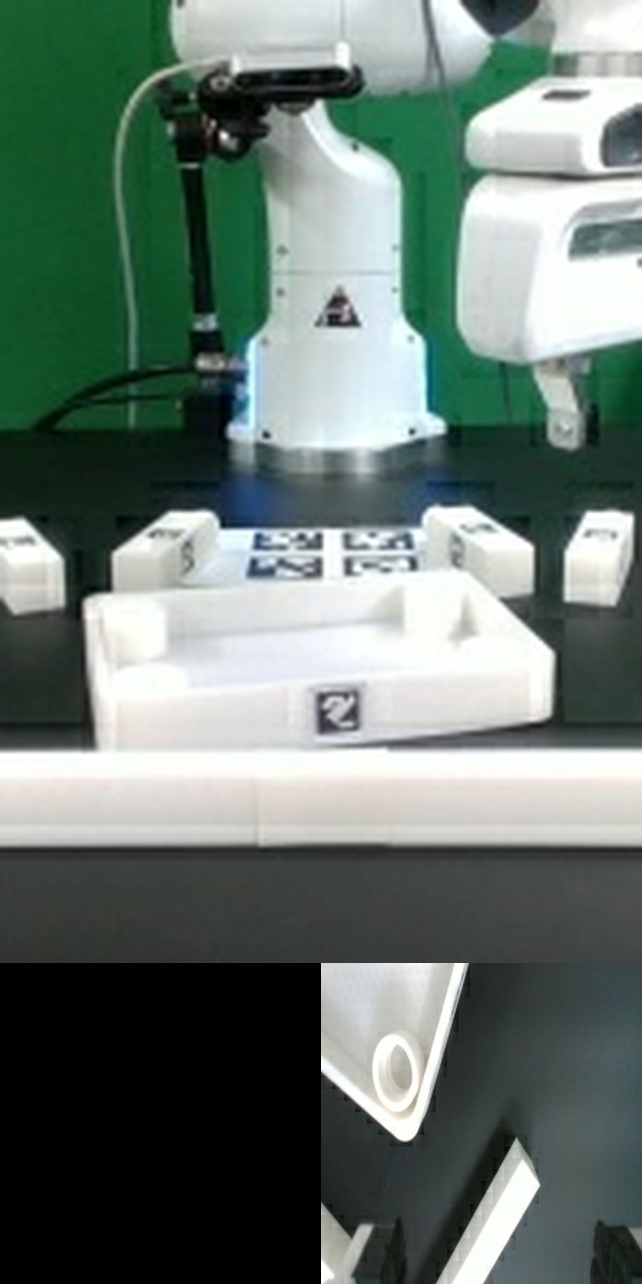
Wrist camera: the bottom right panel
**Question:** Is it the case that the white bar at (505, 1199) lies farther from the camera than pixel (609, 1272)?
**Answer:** yes

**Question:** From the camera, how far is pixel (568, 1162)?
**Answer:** 21.7 cm

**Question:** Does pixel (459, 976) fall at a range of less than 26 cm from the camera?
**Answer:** yes

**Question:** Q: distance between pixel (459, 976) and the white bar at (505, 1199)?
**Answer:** 10.5 cm

